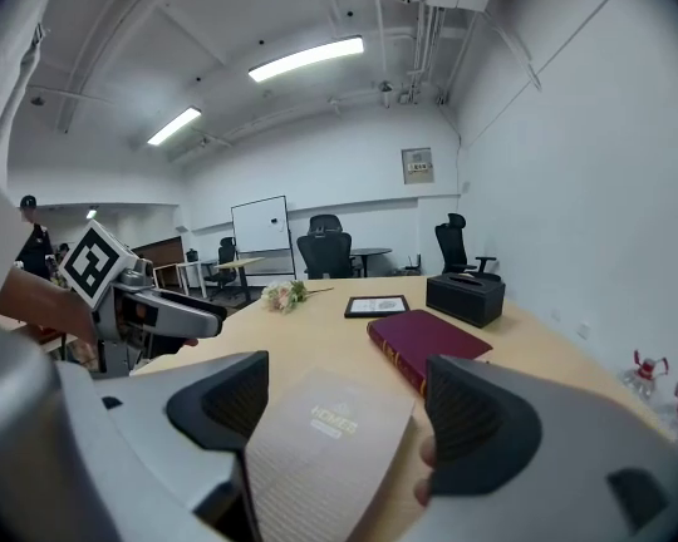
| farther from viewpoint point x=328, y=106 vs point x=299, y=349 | point x=328, y=106 |
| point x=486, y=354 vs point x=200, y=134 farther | point x=200, y=134 |
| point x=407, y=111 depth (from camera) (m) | 2.3 |
